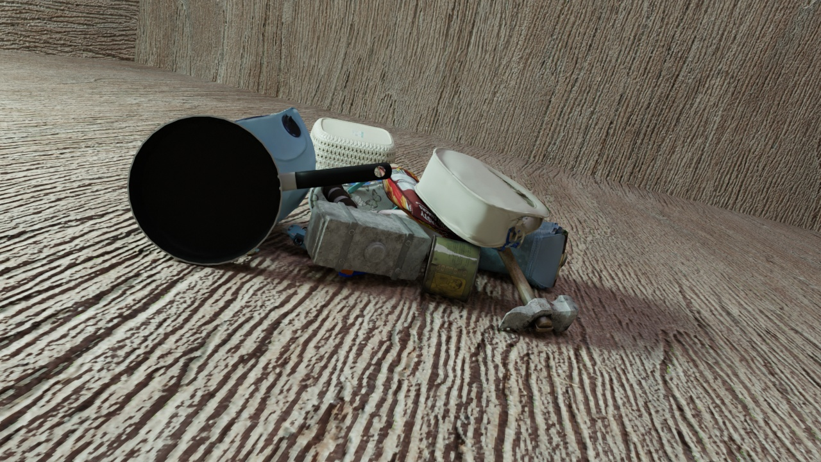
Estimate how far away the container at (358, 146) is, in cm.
149.3
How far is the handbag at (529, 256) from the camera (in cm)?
107.1
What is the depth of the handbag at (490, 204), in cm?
94.4
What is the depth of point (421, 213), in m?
0.945
